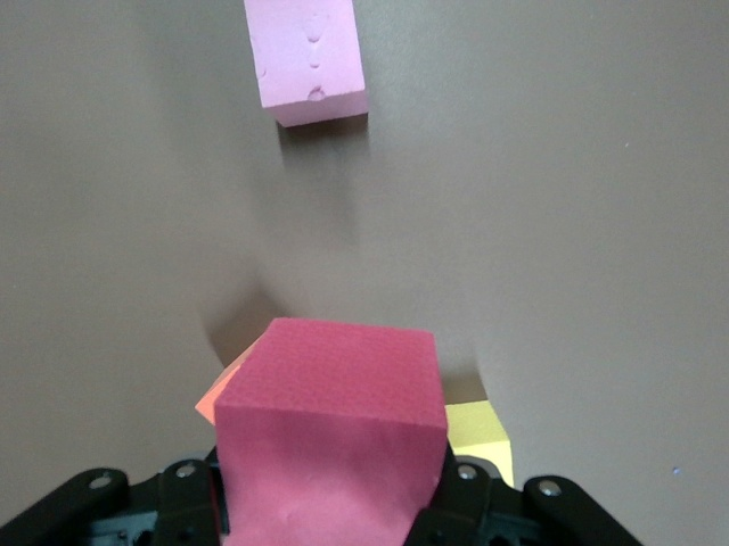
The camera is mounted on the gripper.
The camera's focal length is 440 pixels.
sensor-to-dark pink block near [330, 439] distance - 11.2 cm
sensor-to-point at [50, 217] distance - 32.1 cm
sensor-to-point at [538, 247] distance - 32.0 cm
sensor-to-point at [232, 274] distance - 32.7 cm
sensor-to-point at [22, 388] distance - 34.4 cm
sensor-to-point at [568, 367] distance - 33.5 cm
